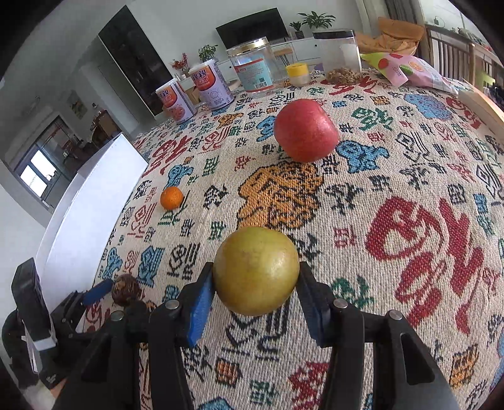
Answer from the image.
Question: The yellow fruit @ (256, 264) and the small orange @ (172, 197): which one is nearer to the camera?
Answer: the yellow fruit

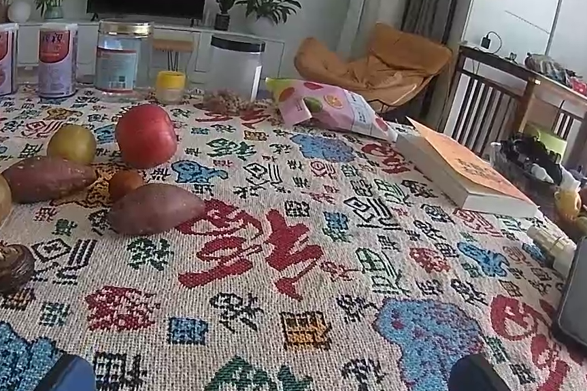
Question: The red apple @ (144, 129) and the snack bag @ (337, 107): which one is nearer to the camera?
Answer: the red apple

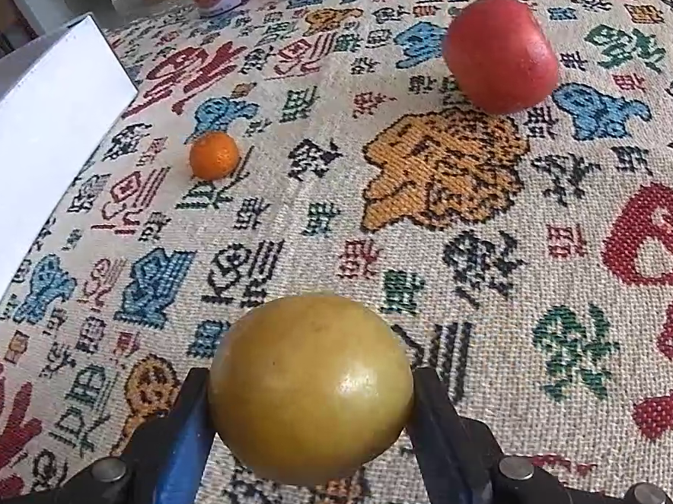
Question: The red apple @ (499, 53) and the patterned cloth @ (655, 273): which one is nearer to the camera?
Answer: the patterned cloth

